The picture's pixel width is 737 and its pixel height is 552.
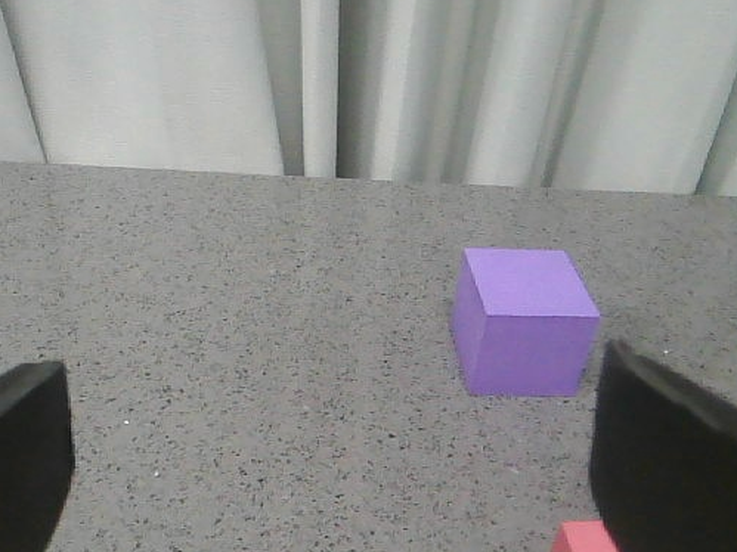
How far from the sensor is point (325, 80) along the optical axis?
1.847 feet

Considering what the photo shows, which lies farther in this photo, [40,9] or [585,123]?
[585,123]

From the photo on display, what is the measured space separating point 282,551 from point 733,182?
0.503 m

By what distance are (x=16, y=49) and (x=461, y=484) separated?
45.0 cm

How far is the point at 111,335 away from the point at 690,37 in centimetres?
46.7

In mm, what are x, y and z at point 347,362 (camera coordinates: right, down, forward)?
(-12, 51, 432)

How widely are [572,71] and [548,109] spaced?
0.128 feet

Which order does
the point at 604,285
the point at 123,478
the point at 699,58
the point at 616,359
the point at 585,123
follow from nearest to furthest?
1. the point at 616,359
2. the point at 123,478
3. the point at 604,285
4. the point at 699,58
5. the point at 585,123

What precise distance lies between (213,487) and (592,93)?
0.448 meters

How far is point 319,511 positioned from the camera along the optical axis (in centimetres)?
35.1

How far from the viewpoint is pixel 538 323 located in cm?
38.8

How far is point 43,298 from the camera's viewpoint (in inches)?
17.81

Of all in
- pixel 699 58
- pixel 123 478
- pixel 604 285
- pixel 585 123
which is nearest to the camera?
pixel 123 478

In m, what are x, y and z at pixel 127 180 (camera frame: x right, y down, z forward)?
(-0.194, -0.077, 0.573)

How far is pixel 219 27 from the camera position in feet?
1.727

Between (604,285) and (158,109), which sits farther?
(158,109)

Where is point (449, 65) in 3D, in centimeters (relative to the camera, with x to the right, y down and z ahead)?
(6.8, -17.5, 60.0)

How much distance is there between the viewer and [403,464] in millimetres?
376

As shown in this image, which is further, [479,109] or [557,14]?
[479,109]

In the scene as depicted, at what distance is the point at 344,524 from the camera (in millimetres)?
346

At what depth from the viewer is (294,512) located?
34.8 centimetres

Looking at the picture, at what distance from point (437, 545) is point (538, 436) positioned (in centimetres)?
8.9

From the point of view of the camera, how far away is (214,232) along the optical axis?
0.526 meters
